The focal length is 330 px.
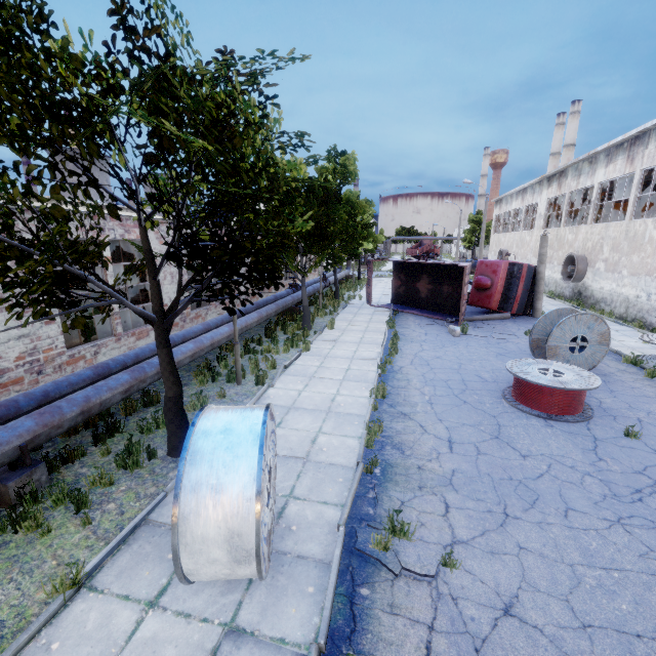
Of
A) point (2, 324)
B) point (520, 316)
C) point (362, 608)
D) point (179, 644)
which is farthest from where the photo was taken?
point (520, 316)

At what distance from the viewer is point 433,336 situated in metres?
15.1

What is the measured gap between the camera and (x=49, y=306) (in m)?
4.58

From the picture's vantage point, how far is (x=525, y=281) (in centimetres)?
1852

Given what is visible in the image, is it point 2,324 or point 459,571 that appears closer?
point 459,571

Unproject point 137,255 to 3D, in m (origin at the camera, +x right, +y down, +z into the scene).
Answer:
(-15.62, -5.93, 26.94)

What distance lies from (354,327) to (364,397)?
7796 mm

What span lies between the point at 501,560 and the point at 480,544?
0.30 m

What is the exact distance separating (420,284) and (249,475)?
18.7 metres

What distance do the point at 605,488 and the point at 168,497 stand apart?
297 inches

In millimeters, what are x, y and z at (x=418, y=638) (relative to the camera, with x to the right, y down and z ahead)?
(990, 3384, 3580)

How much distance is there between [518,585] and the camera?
13.5 feet

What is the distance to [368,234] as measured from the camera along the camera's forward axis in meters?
22.0

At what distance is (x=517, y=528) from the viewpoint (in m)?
4.96

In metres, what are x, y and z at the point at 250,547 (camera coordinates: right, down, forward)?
(-0.81, 2.30, 3.43)

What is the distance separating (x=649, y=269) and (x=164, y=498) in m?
22.7

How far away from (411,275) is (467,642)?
749 inches

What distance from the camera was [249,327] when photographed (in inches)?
512

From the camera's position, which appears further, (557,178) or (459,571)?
(557,178)

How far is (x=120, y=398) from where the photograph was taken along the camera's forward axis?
7.12 meters

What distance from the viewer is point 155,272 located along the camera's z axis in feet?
19.5

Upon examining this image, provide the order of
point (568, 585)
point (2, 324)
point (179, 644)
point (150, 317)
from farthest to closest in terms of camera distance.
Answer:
point (2, 324)
point (150, 317)
point (568, 585)
point (179, 644)

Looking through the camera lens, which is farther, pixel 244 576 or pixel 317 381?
pixel 317 381
